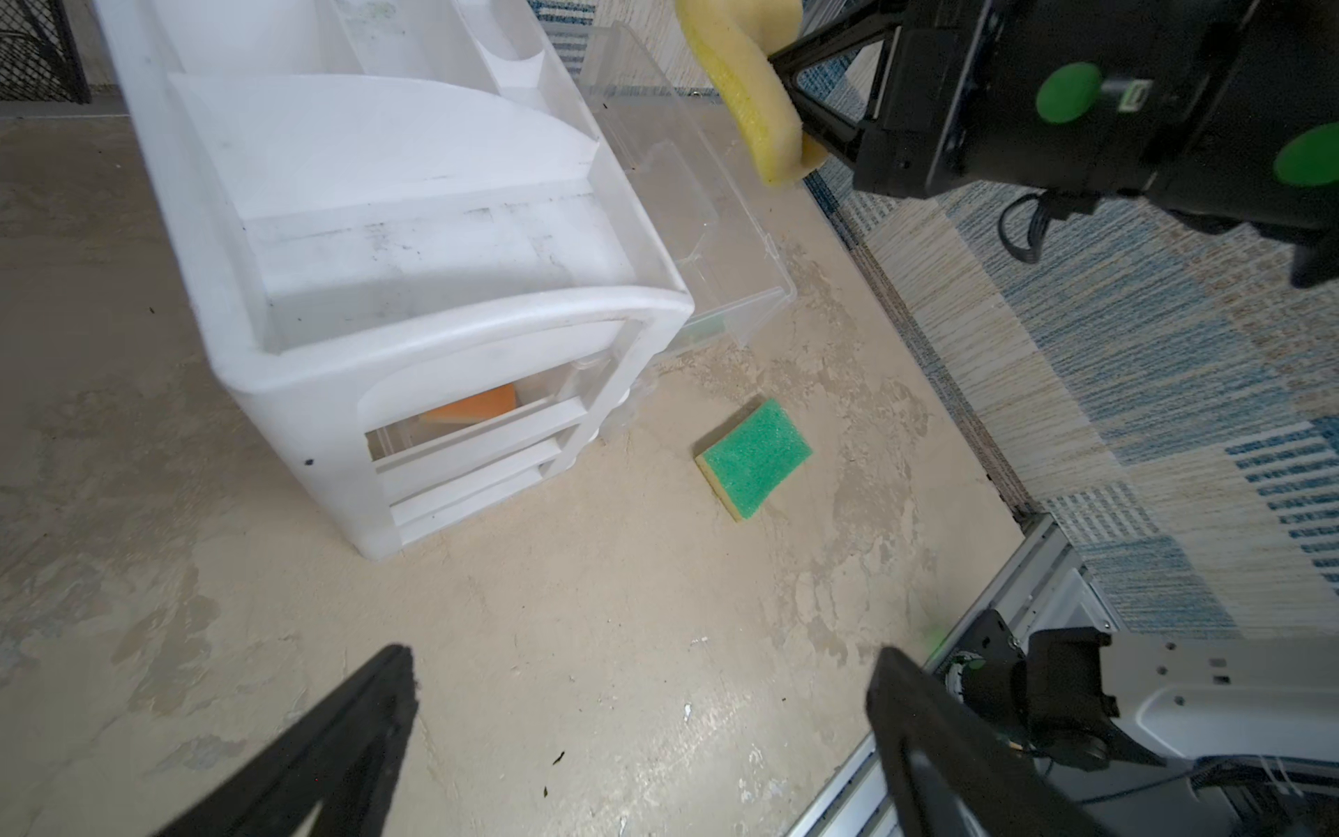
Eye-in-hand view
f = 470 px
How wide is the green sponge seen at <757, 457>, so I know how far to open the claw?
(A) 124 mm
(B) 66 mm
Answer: B
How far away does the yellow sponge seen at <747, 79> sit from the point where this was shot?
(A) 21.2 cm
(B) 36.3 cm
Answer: A
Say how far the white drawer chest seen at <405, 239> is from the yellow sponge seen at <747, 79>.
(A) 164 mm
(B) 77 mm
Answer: A
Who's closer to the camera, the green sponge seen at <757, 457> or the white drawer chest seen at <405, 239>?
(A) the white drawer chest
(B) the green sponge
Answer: A
